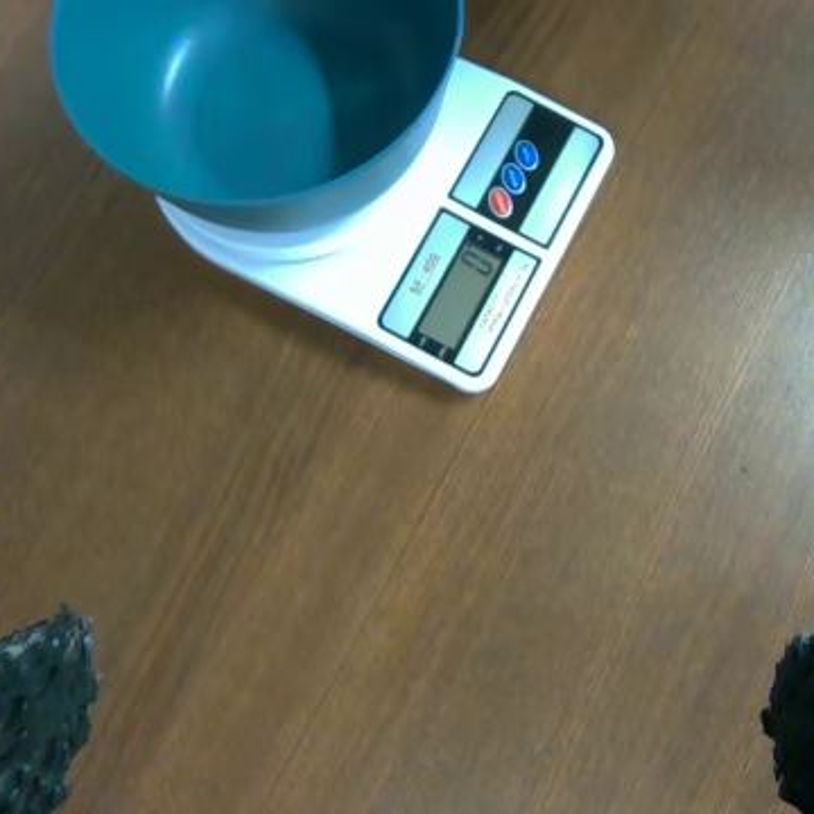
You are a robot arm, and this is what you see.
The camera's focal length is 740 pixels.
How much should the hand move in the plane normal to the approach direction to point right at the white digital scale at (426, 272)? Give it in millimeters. 9 millimeters left; 25 millimeters down
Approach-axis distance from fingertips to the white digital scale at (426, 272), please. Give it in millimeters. 276 millimeters
